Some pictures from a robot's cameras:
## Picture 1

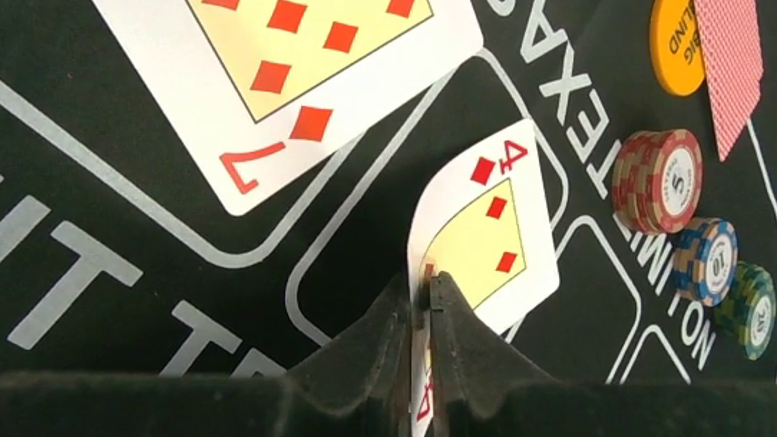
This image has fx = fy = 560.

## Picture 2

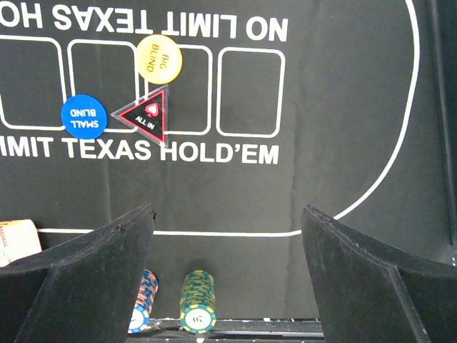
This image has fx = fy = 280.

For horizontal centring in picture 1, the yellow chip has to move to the left.
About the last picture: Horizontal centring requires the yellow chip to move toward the right.
